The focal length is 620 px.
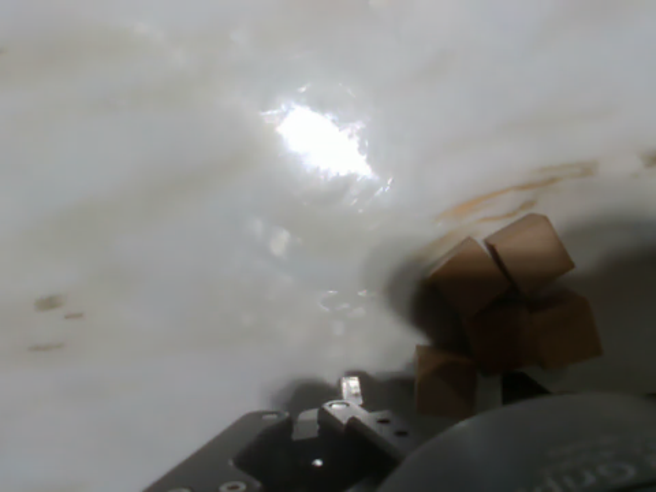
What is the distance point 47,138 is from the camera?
23.1 centimetres

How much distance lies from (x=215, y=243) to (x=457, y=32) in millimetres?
116

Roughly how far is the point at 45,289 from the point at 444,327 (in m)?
0.150

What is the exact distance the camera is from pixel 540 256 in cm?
20.5

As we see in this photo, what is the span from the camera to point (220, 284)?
0.755 feet

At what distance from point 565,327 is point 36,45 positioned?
21.3 cm

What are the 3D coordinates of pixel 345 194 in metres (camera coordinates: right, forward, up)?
(0.006, 0.225, 0.019)

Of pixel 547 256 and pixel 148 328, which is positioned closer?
pixel 547 256

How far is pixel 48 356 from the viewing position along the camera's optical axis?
23.6 cm

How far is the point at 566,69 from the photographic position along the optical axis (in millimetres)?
217

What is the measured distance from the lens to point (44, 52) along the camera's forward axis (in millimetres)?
230

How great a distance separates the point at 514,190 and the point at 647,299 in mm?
60

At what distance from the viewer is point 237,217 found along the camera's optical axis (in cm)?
22.8

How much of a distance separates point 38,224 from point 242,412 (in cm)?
10.4

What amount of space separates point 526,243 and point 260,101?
0.106m

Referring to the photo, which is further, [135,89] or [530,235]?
[135,89]

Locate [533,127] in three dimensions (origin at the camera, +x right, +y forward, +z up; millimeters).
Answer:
(73, 219, 42)

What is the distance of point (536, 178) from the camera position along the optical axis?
0.220 meters

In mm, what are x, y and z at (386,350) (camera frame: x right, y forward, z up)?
(21, 227, -38)

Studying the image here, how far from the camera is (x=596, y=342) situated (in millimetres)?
204
